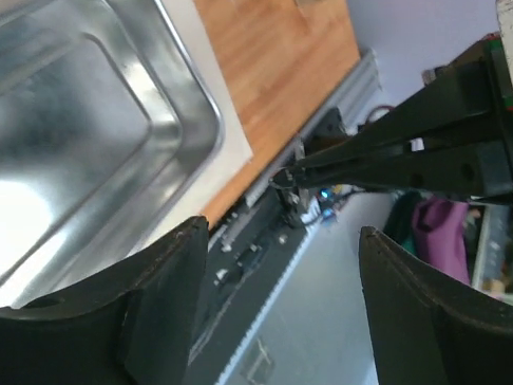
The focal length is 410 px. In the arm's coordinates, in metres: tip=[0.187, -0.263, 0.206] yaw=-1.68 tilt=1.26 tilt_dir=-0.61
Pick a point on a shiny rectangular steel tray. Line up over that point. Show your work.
Shiny rectangular steel tray: at (80, 121)
Going straight down, the gripper lands at: (24, 217)
Offset right in the image ~ 0.031 m
Offset up in the image ~ 0.069 m
Image right, in the arm's axes = (cos(yaw), sin(yaw)) = (cos(-1.68), sin(-1.68)) = (-0.109, -0.994)
Image up, in the arm's axes = (-sin(yaw), cos(yaw)) = (0.994, -0.109)
Move = offset right * image right + offset up * image up = 0.031 * (-0.109, -0.994) + 0.069 * (0.994, -0.109) = (0.065, -0.038) m
Target = tip + move = (0.187, -0.263) + (0.065, -0.038) = (0.252, -0.301) m
Length of the move = sqrt(0.065**2 + (-0.038)**2) = 0.075 m
Lined up before moving (within 0.02 m)? 0.075 >= 0.02, so no
